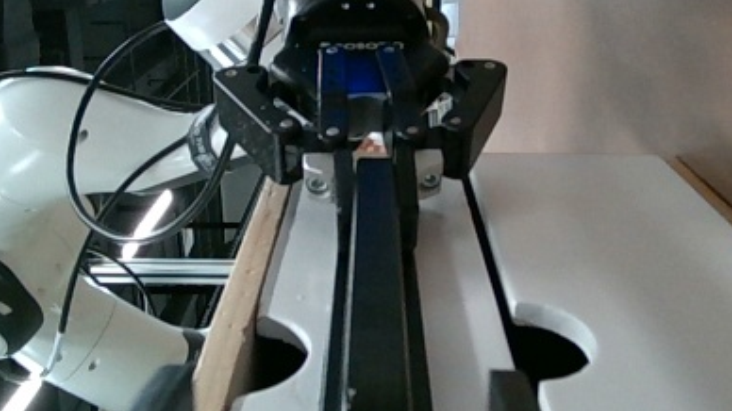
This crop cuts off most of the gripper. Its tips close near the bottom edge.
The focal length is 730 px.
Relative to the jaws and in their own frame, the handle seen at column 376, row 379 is 0.8 cm to the right, 1.4 cm up and 1.9 cm back.
